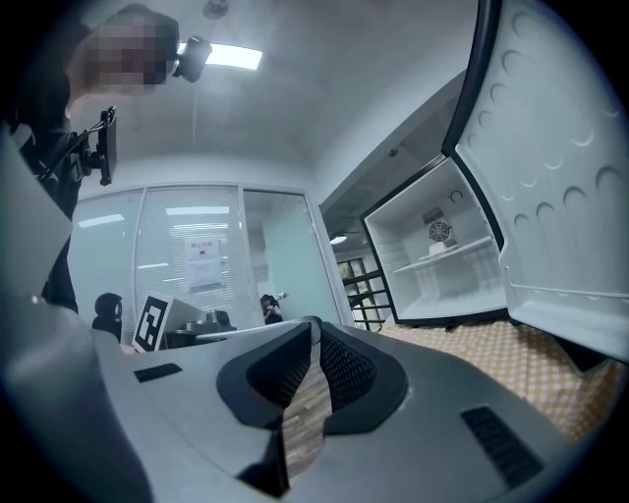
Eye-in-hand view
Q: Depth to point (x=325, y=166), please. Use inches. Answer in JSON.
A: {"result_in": 79.2}
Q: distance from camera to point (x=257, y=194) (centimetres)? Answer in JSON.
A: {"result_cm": 179.7}
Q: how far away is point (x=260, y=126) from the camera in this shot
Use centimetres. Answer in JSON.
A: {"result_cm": 185.8}
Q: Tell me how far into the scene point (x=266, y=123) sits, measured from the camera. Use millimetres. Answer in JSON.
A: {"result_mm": 1839}
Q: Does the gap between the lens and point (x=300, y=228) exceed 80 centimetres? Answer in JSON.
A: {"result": true}
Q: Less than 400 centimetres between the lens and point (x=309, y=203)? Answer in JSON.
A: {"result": true}
